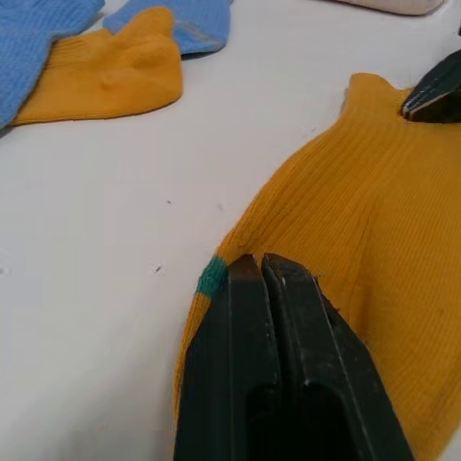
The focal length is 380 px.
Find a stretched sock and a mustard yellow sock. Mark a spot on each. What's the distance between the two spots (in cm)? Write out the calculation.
Stretched sock: pixel (202, 28), depth ≈ 24.1 cm
Mustard yellow sock: pixel (99, 74), depth ≈ 19.3 cm
Difference across the image ≈ 6.9 cm
Depth difference = 24.1 - 19.3 = 4.8 cm
Total distance = √(difference across the image² + depth difference²) = √(6.9² + 4.8²) = 8.4 cm
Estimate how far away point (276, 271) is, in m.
0.083
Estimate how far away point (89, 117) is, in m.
0.171
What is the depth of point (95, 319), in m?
0.100
